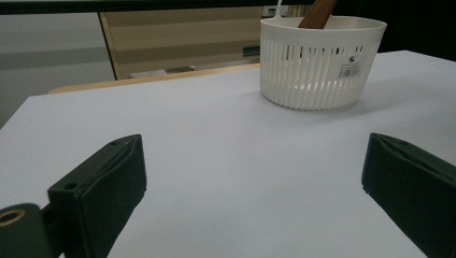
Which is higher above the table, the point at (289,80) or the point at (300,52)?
The point at (300,52).
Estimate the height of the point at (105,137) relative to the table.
Approx. 0mm.
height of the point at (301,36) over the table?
Approx. 94mm.
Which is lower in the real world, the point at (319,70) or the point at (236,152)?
The point at (236,152).
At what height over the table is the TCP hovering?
Approx. 77mm.
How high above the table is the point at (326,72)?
Approx. 56mm.
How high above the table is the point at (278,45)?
Approx. 80mm.
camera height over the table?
Approx. 143mm.
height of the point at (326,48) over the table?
Approx. 82mm.
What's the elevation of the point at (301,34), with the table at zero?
Approx. 96mm.
